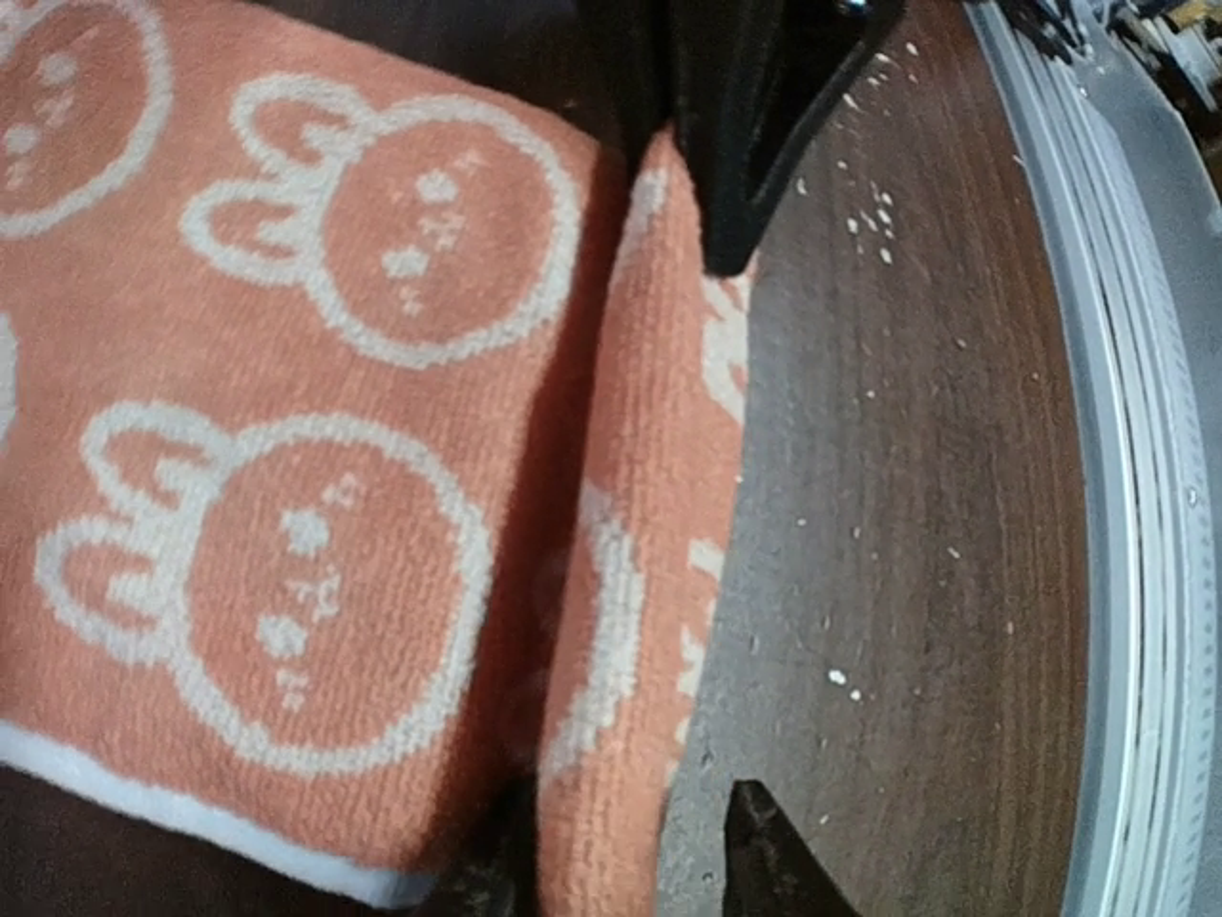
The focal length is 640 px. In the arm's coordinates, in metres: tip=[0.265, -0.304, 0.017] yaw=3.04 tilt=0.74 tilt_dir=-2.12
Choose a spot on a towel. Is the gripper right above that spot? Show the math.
Towel: at (375, 381)
Where the gripper would land: (634, 811)
Offset right in the picture: about -0.044 m
Offset up in the picture: about 0.064 m
Picture right, in the arm's axes = (cos(yaw), sin(yaw)) = (cos(3.04), sin(3.04)) = (-0.995, 0.101)
Picture up, in the arm's axes = (-sin(yaw), cos(yaw)) = (-0.101, -0.995)
Move = offset right * picture right + offset up * picture up = -0.044 * (-0.995, 0.101) + 0.064 * (-0.101, -0.995) = (0.037, -0.068) m
Target = tip + move = (0.265, -0.304) + (0.037, -0.068) = (0.302, -0.372) m
Length of the move = sqrt(0.037^2 + (-0.068)^2) = 0.077 m
Lined up (within 0.02 m)? 0.077 >= 0.02, so no
